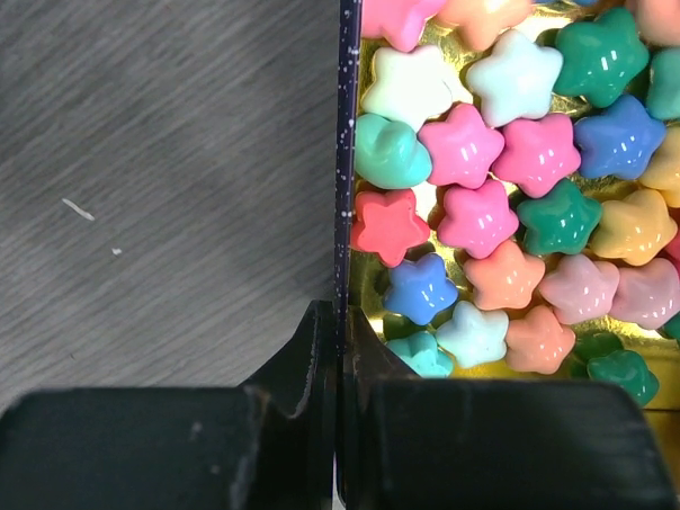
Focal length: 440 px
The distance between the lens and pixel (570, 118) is 0.128 m.
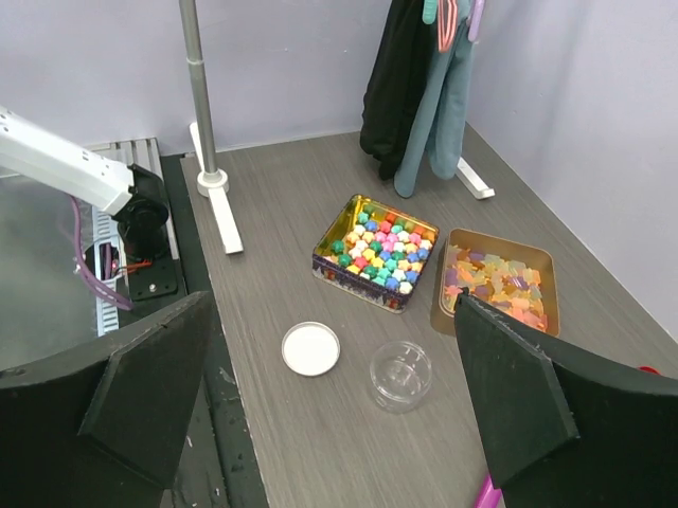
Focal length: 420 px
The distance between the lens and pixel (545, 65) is 0.803 m.
